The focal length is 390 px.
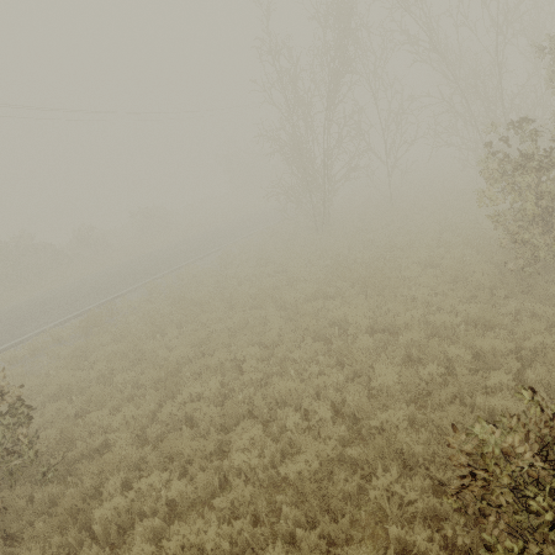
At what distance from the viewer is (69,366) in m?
11.5

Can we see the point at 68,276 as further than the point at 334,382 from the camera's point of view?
Yes

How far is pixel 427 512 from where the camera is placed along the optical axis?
4854 mm

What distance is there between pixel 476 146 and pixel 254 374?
18.4m

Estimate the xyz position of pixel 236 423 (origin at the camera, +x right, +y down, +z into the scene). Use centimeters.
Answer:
(-74, 275, 750)

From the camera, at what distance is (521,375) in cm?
687

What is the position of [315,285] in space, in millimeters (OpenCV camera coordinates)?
(1287, 272, 12950)

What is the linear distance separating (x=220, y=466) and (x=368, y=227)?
52.2ft

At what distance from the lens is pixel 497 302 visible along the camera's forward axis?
930 cm

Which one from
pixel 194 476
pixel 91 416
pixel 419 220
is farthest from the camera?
pixel 419 220

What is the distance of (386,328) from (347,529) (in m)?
5.49

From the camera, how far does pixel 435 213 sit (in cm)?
1957

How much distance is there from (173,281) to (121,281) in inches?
133

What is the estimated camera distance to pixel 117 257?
97.8 feet

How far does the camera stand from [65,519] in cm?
601

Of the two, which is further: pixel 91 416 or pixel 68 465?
pixel 91 416

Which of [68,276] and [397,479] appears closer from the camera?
[397,479]

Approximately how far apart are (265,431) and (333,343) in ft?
9.83

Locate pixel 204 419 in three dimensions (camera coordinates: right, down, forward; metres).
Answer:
(-1.39, 2.77, 7.82)

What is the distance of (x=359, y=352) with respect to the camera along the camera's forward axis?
319 inches

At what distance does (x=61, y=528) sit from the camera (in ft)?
21.4

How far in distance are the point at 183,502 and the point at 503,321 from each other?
7089 millimetres

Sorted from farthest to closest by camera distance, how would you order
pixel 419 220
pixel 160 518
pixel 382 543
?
pixel 419 220, pixel 160 518, pixel 382 543
